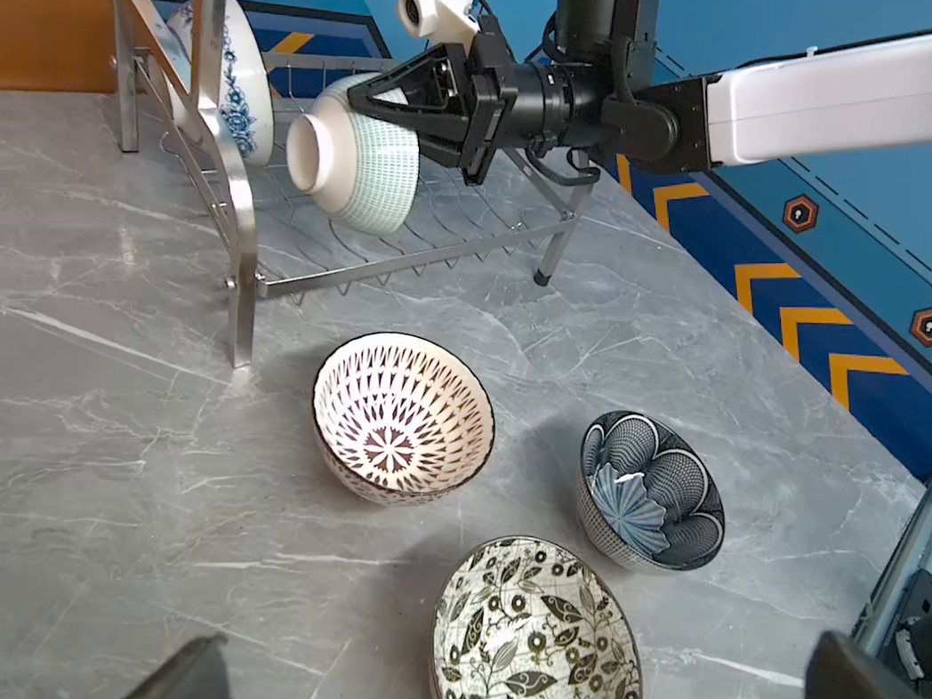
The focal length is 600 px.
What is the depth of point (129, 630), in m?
0.282
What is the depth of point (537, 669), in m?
0.342
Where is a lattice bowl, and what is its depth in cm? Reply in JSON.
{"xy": [401, 398], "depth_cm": 41.2}
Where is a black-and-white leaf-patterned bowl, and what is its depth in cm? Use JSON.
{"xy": [537, 665], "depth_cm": 34.4}
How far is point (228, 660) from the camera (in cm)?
29.0
